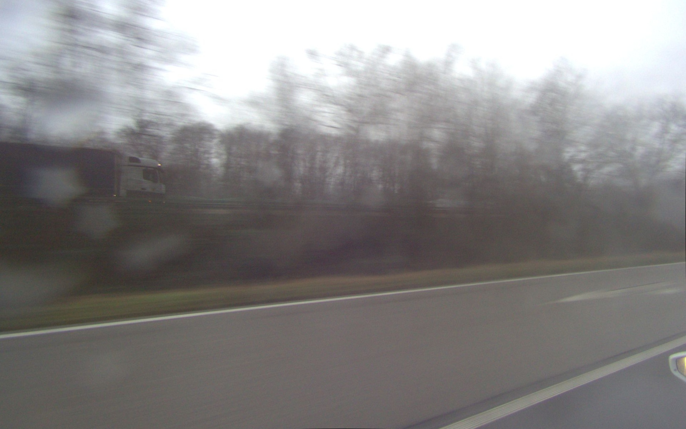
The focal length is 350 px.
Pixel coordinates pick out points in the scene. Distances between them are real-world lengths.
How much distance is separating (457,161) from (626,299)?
9.30 m

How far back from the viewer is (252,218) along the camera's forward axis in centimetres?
1133

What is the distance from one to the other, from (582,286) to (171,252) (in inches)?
396

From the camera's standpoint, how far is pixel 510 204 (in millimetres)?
16163

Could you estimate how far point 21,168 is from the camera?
8362 millimetres

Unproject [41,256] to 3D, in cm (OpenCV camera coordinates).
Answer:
(-684, 85, 790)

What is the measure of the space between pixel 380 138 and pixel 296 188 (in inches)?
176

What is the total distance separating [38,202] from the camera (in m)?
8.28

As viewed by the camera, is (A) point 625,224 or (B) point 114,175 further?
(A) point 625,224

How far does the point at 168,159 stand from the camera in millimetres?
10908

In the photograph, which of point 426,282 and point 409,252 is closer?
point 426,282

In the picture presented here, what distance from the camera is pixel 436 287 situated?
7.32 metres

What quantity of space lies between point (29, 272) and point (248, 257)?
4.88 meters

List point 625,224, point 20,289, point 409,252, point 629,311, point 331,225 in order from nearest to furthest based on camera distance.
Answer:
point 629,311 → point 20,289 → point 331,225 → point 409,252 → point 625,224

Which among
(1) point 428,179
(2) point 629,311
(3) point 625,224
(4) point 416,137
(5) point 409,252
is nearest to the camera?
(2) point 629,311

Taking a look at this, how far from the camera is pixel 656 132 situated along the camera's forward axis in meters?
29.7

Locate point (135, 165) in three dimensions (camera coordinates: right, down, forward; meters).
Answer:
(-5.79, -1.37, 9.68)

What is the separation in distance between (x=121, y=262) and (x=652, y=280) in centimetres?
1370

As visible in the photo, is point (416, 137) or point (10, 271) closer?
point (10, 271)

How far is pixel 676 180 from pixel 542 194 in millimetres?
14118

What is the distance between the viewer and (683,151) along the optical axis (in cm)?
2896

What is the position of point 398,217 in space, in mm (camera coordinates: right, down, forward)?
(1961, 26, 13101)

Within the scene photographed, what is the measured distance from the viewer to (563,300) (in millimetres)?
6298
